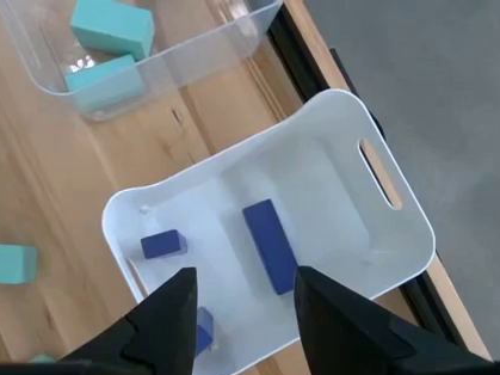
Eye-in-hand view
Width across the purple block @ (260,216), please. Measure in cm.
My estimate is 2.4cm.

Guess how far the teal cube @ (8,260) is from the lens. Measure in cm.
The teal cube @ (8,260) sits about 29.4cm away.

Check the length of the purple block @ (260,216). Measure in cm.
I'd put the purple block @ (260,216) at 7.4cm.

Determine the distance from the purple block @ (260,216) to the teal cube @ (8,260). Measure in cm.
My estimate is 19.9cm.

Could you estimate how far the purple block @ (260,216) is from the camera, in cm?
The depth is 31.7cm.

